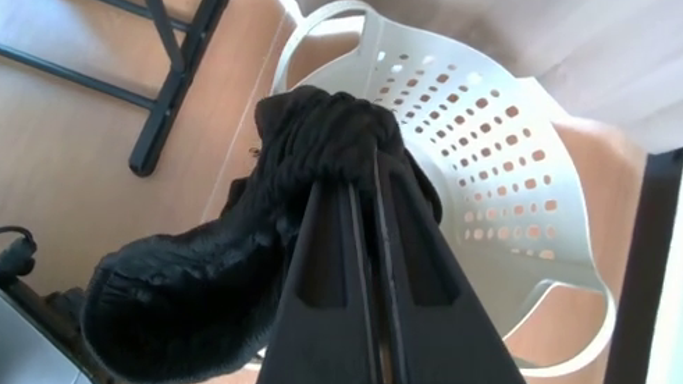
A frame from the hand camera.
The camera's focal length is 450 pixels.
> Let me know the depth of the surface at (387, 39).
555mm, roughly.
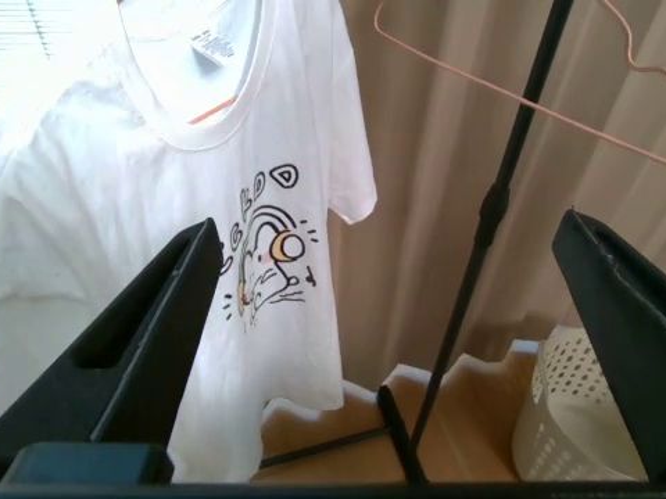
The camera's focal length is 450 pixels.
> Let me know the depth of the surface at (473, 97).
757mm, roughly.
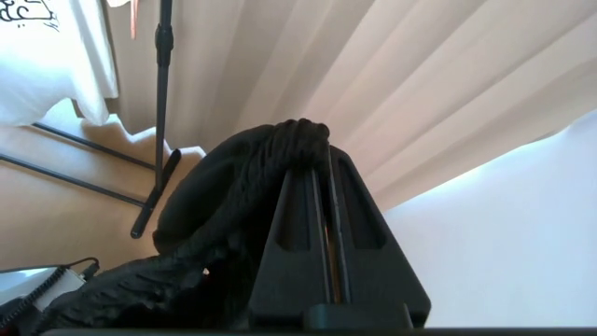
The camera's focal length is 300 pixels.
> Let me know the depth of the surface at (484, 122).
868mm, roughly.
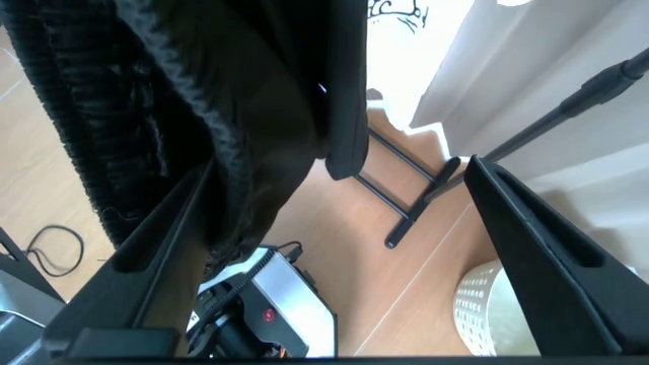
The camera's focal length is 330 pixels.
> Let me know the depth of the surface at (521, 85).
713mm, roughly.
